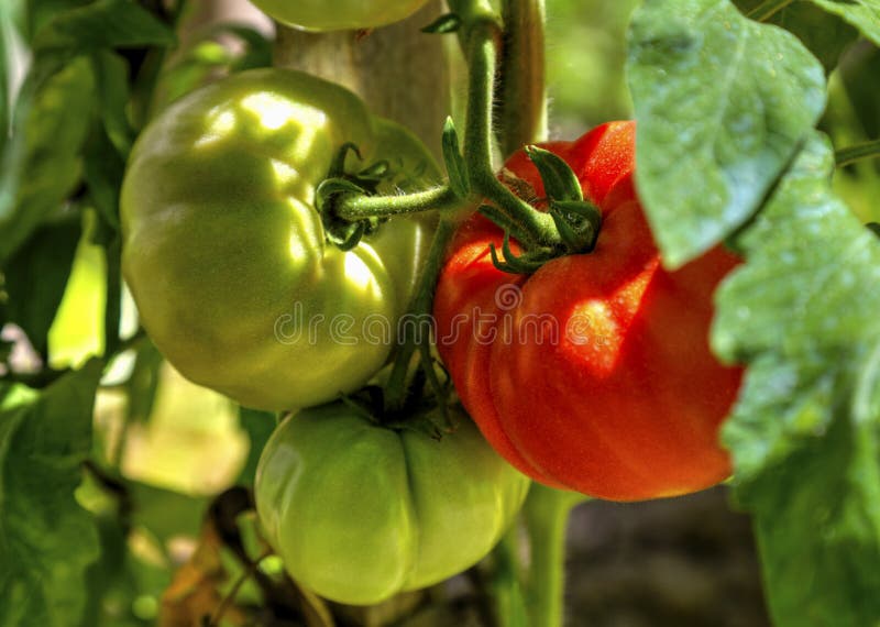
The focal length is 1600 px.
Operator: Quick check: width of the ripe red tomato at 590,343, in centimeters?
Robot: About 7.9 centimeters
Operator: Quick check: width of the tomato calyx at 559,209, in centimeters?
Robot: About 2.6 centimeters
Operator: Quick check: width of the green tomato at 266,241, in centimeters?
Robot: About 7.9 centimeters
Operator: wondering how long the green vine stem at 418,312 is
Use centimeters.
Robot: About 4.7 centimeters
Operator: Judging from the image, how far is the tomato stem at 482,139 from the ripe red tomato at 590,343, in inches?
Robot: About 2.1 inches
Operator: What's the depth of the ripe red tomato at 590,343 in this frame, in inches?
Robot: About 13.4 inches
